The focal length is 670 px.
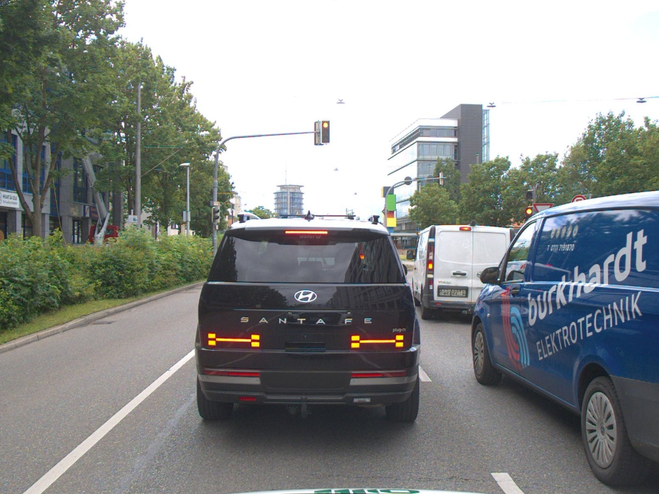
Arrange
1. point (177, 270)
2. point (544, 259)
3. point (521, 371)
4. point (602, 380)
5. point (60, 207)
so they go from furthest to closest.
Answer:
point (60, 207) → point (177, 270) → point (521, 371) → point (544, 259) → point (602, 380)

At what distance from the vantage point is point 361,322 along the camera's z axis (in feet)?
16.0

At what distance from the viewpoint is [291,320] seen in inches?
189

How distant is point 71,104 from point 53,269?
49.5 feet

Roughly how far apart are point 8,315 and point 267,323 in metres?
8.61

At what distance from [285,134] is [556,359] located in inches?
944

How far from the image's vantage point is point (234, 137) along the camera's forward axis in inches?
1133

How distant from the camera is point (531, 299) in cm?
593

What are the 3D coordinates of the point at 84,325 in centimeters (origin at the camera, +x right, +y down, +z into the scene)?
(-500, 153, 1361)

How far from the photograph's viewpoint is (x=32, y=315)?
43.0ft

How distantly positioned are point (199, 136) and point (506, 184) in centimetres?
3109

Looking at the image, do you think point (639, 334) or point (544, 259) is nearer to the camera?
point (639, 334)

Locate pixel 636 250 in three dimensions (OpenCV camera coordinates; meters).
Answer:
(1.96, 0.02, 4.22)

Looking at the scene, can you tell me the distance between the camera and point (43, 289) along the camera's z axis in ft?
41.4

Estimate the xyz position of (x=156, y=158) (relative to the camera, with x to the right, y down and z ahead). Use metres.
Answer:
(-10.98, -5.33, 42.17)

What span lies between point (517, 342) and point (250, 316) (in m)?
2.80

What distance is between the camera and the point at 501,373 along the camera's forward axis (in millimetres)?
7121

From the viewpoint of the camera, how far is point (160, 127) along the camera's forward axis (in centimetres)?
4416

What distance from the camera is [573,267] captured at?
206 inches

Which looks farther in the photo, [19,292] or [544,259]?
[19,292]

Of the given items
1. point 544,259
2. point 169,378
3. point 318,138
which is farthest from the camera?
point 318,138

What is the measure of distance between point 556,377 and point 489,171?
62897mm

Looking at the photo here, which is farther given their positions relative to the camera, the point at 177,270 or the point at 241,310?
the point at 177,270
